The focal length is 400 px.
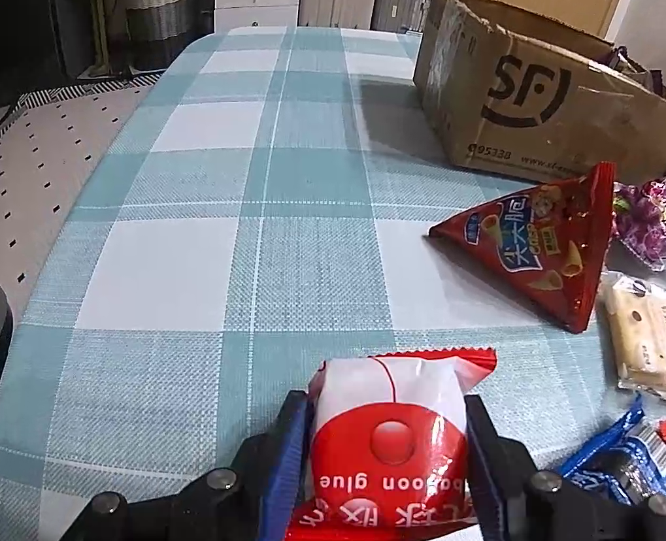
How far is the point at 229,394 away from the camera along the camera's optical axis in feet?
0.490

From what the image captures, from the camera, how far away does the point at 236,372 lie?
156mm

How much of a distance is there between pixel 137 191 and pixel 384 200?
0.504ft

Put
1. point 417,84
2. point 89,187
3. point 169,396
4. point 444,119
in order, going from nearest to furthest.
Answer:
point 169,396 < point 89,187 < point 444,119 < point 417,84

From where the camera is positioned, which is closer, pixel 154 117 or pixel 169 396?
pixel 169 396

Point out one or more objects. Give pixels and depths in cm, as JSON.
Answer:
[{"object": "red-and-white snack packet", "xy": [389, 432], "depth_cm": 9.8}]

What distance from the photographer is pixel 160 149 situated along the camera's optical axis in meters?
0.260

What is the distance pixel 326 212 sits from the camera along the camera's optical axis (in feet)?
0.732

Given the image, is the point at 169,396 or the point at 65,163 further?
the point at 65,163

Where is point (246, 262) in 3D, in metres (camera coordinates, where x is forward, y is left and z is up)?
(0.195, 0.043, 0.004)

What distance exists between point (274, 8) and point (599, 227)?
162.7 cm

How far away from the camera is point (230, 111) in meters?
0.300

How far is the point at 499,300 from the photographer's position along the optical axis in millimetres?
189

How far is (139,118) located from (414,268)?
0.845 ft

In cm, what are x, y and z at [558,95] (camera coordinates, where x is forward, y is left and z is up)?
(20.9, -13.8, 11.5)

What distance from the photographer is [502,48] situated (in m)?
0.193

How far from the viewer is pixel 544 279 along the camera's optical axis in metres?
0.174

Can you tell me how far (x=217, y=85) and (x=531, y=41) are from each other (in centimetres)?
26.7
